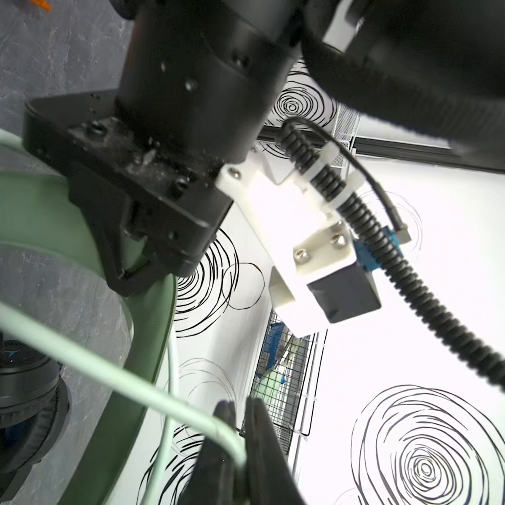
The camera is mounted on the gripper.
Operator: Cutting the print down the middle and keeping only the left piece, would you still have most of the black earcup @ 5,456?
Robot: yes
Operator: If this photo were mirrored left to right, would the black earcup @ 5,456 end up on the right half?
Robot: yes
